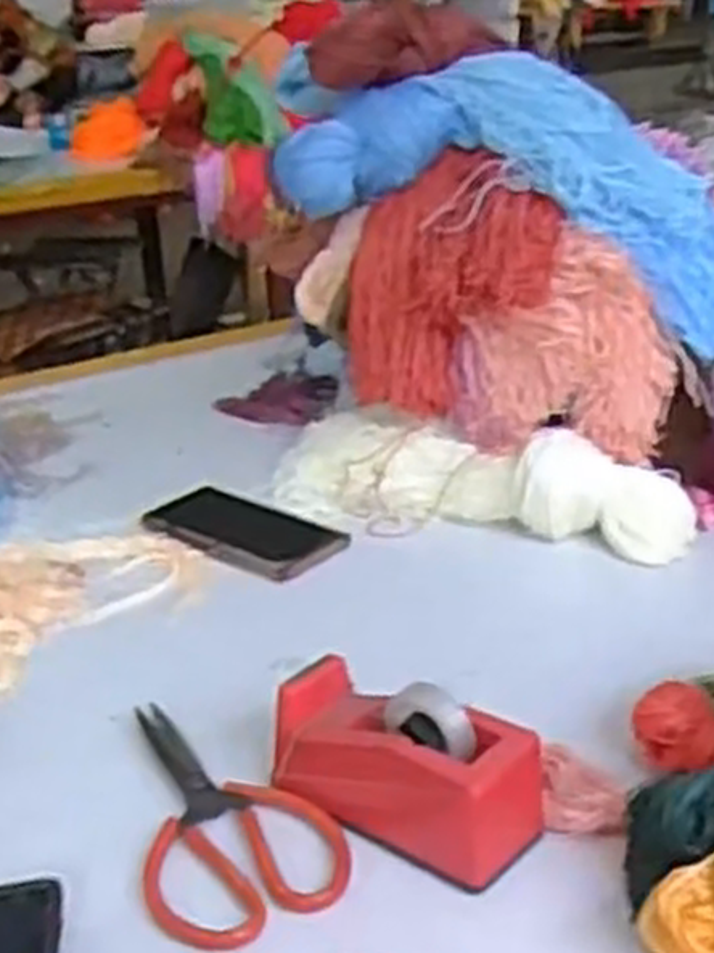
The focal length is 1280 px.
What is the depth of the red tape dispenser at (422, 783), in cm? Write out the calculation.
Edges: (274, 721), (543, 828)
Actual size across the line of sight ~ 15.3 cm
Size in pixels = sqrt((543 - 274)**2 + (828 - 721)**2) = 289 px
Depth = focal length * actual size / size in pixels = 1280 * 15.3 / 289 = 67.8 cm
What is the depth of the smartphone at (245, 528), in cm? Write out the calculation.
Edges: (141, 518), (350, 540)
Actual size across the line of sight ~ 16.3 cm
Size in pixels = sqrt((350 - 141)**2 + (540 - 518)**2) = 210 px
Depth = focal length * actual size / size in pixels = 1280 * 16.3 / 210 = 99.4 cm
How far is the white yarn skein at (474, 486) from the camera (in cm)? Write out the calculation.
Edges: (280, 462), (696, 510)
Actual size across the line of sight ~ 33.1 cm
Size in pixels = sqrt((696 - 280)**2 + (510 - 462)**2) = 419 px
Depth = focal length * actual size / size in pixels = 1280 * 33.1 / 419 = 101.1 cm
